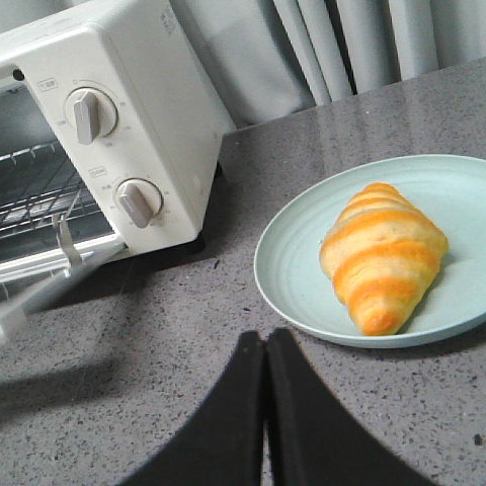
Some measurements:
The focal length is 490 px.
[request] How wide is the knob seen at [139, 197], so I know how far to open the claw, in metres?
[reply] 0.035 metres
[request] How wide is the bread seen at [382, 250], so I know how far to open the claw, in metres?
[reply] 0.079 metres
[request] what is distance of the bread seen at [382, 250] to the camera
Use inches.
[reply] 12.1 inches
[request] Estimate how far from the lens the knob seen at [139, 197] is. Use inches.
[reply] 15.5 inches
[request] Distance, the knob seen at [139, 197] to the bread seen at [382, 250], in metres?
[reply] 0.198 metres
